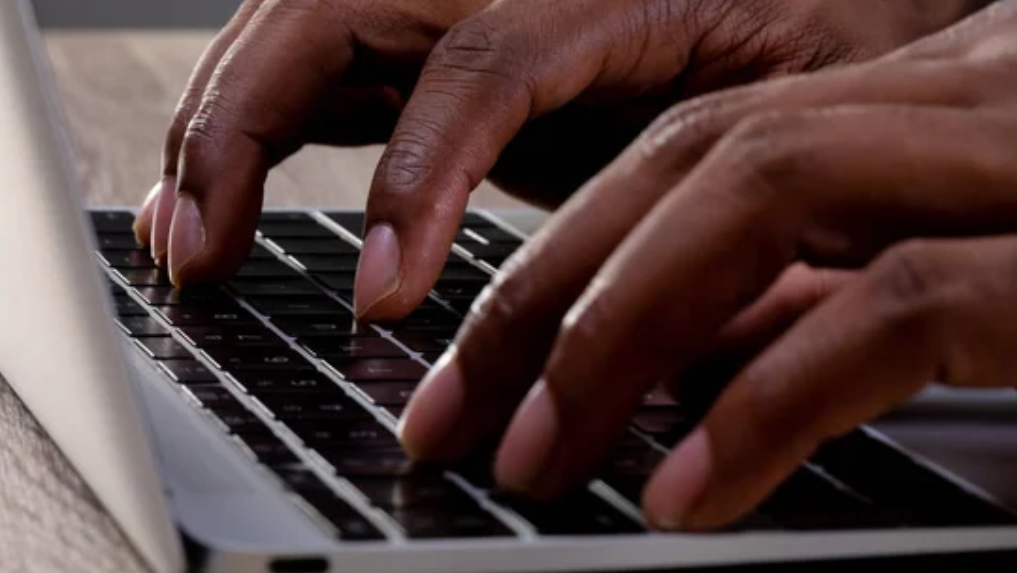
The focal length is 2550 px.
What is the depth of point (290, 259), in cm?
59.4
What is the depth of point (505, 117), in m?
0.583
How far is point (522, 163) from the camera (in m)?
0.693
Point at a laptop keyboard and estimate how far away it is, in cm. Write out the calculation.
Location: (370, 377)
Edges: (121, 310), (1010, 521)
Size in the image = sqrt((1010 - 121)^2 + (521 - 310)^2) = 914 px
Actual size: about 16.5 cm
Depth = focal length * actual size / size in the image = 2550 * 16.5 / 914 = 46.0 cm
